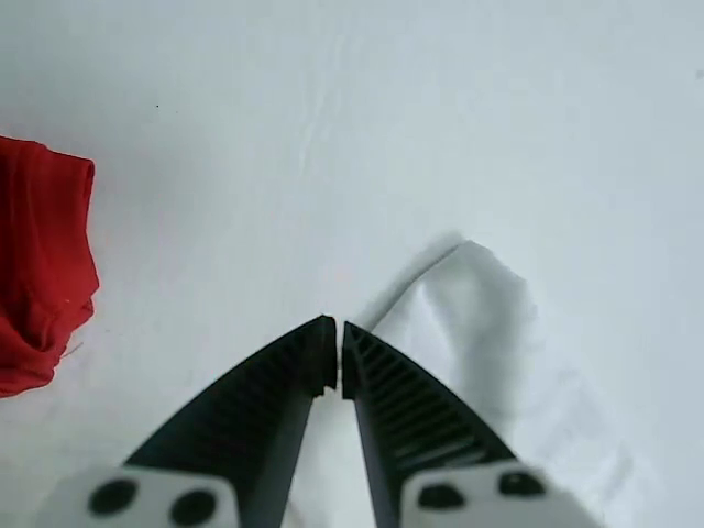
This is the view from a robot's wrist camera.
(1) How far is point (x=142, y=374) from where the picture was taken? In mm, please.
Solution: About 212 mm from the camera.
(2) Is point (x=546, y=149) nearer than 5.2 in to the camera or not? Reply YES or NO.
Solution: NO
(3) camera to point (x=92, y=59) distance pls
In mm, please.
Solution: Estimated at 211 mm.
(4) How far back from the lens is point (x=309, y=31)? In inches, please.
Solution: Depth: 9.2 in.
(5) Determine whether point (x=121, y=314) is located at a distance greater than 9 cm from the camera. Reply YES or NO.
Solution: YES
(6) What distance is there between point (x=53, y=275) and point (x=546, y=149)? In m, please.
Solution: Close to 0.238 m.
